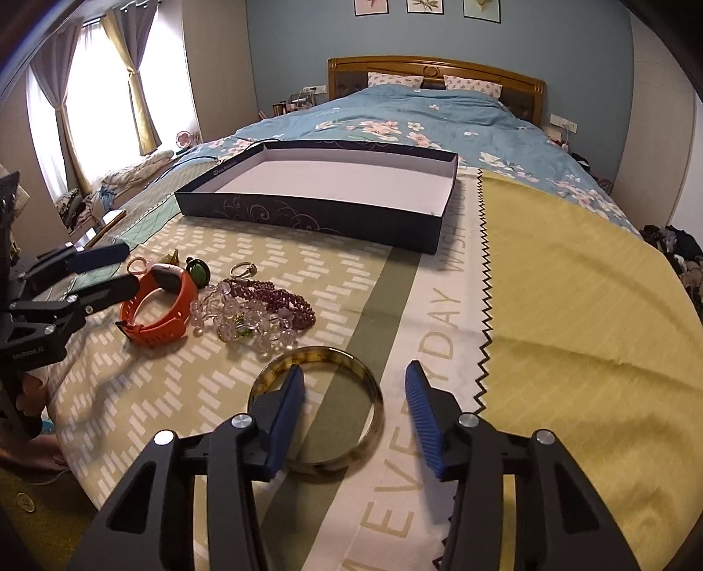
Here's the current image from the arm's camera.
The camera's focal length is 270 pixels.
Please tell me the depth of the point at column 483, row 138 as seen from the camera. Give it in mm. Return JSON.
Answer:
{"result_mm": 850}
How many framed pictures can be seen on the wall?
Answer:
There are three framed pictures in view.
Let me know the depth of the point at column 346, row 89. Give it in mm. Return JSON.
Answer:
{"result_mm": 1780}
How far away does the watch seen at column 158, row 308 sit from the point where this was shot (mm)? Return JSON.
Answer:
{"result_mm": 169}
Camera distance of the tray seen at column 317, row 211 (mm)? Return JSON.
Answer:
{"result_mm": 203}
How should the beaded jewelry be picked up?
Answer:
Gently, without pulling on the strands.
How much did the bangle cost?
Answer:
Can't tell from the photo.
